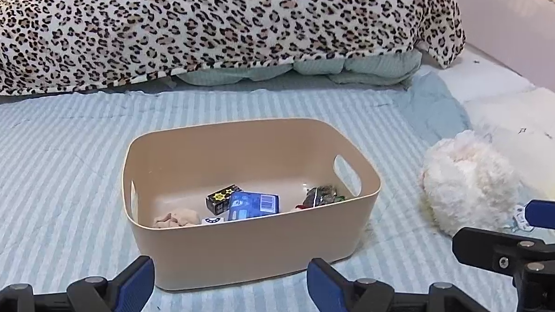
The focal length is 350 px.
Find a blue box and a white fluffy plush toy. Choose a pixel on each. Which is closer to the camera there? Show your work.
Blue box: at (254, 204), depth ≈ 47.0 cm
White fluffy plush toy: at (467, 185), depth ≈ 41.9 cm
Compare the depths: 41.9 < 47.0
Answer: white fluffy plush toy
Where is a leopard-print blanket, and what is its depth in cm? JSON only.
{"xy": [194, 1], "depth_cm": 71.4}
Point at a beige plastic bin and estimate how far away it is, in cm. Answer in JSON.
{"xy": [245, 248], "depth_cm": 35.5}
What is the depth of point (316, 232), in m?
0.37
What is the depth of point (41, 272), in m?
0.40
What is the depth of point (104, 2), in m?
0.73
